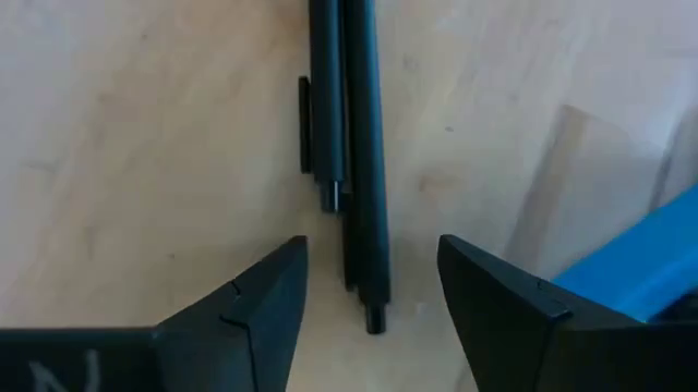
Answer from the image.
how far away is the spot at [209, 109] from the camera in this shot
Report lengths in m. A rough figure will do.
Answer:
0.11 m.
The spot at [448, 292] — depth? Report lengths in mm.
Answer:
98 mm.
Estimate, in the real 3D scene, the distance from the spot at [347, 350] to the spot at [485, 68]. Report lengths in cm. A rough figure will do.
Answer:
10 cm.
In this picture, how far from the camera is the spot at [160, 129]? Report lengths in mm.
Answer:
105 mm.
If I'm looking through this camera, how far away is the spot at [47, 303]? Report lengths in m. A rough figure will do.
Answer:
0.10 m.
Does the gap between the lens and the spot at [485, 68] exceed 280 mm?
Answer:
No.
